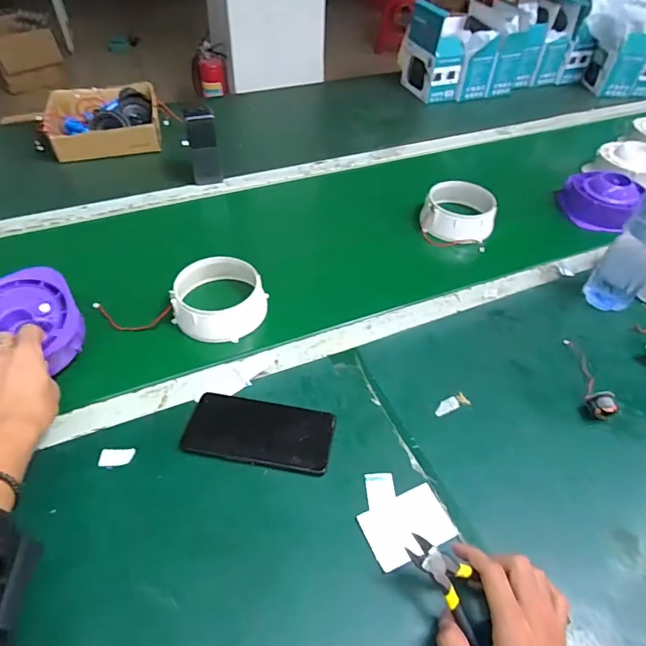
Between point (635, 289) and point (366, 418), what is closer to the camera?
point (366, 418)

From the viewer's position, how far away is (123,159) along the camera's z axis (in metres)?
0.894

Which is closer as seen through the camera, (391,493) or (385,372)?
(391,493)

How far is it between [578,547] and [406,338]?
0.973 feet

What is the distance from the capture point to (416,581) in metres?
0.406

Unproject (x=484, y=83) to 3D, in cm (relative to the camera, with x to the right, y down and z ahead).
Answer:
(41.5, -61.6, 114.6)

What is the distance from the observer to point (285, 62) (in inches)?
89.98

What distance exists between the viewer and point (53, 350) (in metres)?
0.525

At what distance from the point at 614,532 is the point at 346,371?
321 mm

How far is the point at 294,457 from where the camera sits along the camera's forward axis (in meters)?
0.483

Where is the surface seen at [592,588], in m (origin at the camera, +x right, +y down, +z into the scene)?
(0.242, 0.238, 0.407)

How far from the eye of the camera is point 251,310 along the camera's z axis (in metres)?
0.617

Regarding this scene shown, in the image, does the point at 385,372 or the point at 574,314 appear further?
the point at 574,314

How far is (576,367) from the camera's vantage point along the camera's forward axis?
1.909 ft

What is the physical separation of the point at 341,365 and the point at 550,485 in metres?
0.267

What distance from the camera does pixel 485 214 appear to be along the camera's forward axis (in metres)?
0.768

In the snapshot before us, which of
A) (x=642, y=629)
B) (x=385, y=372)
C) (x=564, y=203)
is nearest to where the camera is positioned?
(x=642, y=629)

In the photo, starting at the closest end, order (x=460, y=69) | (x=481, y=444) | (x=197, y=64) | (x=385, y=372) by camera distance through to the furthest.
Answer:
(x=481, y=444)
(x=385, y=372)
(x=460, y=69)
(x=197, y=64)

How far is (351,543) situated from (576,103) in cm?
132.3

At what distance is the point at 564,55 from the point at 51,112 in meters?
1.253

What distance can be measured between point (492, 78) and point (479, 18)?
0.142 m

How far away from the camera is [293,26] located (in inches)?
85.33

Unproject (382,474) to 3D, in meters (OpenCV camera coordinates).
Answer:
(0.063, 0.161, 0.478)
